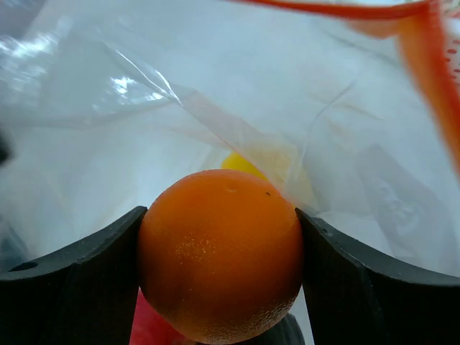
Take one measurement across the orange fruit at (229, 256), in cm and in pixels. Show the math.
Physical size ~ 6.7 cm
Edges: (137, 256), (302, 256)
Apparent size = 302 - 137 = 165 px
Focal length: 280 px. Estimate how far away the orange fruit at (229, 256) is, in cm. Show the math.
Depth = focal length * physical size / apparent size = 280 * 6.7 / 165 = 11.4 cm
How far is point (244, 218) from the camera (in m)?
0.11
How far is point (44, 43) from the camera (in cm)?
42.7
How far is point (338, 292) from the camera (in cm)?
8.8
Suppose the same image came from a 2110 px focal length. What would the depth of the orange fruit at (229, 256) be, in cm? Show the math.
Depth = focal length * physical size / apparent size = 2110 * 6.7 / 165 = 85.7 cm
